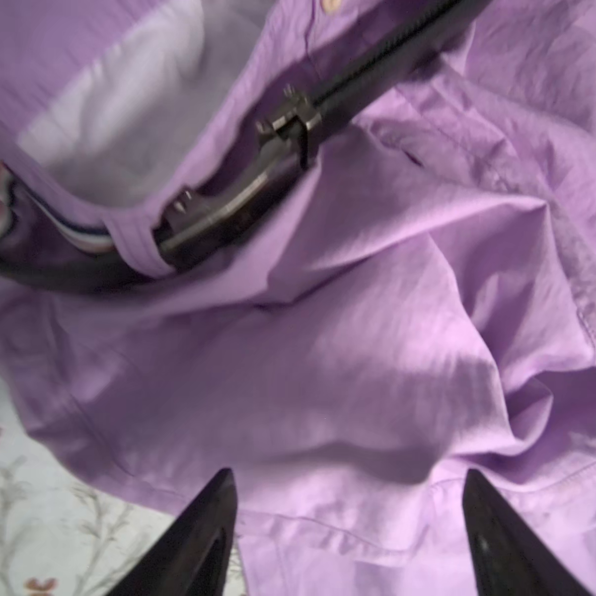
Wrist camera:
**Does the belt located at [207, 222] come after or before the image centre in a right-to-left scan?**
After.

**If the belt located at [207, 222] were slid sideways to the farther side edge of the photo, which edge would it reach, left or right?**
Right.

